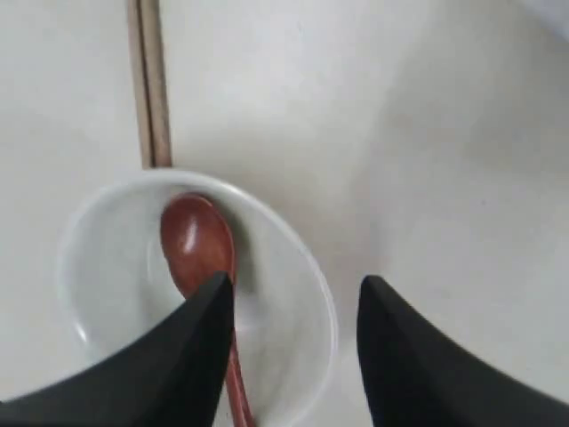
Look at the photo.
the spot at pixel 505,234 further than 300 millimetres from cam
no
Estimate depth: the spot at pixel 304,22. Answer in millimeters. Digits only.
185
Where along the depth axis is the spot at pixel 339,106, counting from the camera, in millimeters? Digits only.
194
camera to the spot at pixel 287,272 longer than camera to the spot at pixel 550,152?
yes
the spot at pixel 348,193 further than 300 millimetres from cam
no
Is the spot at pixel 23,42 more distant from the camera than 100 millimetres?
yes
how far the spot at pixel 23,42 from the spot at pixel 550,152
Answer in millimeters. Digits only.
248
